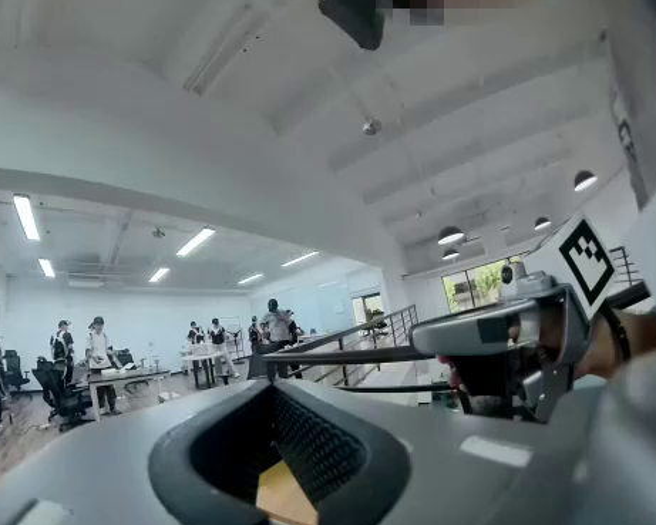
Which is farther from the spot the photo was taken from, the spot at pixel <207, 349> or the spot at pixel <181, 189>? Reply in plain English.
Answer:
The spot at pixel <207, 349> is further away.
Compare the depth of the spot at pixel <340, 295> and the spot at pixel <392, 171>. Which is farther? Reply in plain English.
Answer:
The spot at pixel <340, 295> is more distant.
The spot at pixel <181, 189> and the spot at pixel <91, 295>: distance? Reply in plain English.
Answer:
About 5.87 m.
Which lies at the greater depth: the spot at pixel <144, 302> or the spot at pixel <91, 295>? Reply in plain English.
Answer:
The spot at pixel <144, 302> lies farther out.
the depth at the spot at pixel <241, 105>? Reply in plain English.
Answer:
Its depth is about 2.19 m.
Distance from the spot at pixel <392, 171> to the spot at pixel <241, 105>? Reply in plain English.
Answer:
Best guess: 3.37 m.
